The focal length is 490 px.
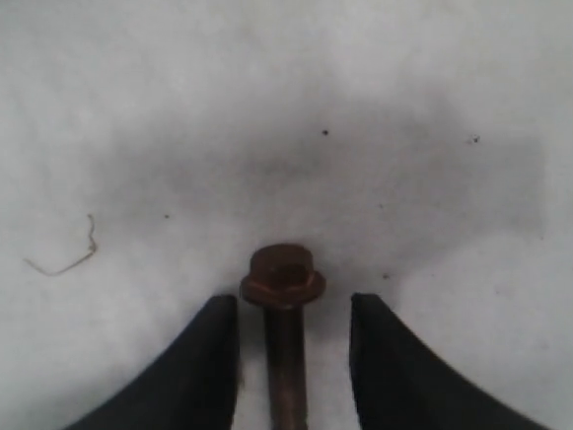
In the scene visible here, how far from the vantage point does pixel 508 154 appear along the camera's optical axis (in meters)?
0.14

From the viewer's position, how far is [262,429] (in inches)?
5.60

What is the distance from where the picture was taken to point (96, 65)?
0.12 meters

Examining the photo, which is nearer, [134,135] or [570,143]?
[134,135]

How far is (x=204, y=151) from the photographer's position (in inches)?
4.89

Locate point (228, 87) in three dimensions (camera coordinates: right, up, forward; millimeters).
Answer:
(-15, 32, 122)

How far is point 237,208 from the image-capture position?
0.422ft

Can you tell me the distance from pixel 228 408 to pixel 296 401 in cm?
3.3

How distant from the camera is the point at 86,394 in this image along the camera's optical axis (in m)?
0.13

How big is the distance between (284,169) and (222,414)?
0.06 metres

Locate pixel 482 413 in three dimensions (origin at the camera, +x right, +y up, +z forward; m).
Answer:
(0.027, -0.028, 0.070)

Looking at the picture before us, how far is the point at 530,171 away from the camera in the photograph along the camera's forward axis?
0.464 feet

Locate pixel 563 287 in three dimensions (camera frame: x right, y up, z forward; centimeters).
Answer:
(8.5, -2.2, 15.1)

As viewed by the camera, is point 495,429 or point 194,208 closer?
point 495,429

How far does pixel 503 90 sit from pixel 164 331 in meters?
0.11

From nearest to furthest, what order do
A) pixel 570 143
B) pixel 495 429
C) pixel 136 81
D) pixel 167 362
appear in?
pixel 495 429 → pixel 167 362 → pixel 136 81 → pixel 570 143

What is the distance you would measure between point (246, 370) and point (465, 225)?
0.07m

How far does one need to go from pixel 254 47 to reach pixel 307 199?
42 mm

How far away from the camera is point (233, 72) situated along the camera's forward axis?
4.79 inches

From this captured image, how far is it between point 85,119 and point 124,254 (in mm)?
35

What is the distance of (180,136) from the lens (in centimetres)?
12.3

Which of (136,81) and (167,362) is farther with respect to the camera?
(136,81)

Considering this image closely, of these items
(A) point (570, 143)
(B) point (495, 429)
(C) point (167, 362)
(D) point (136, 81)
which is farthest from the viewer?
(A) point (570, 143)
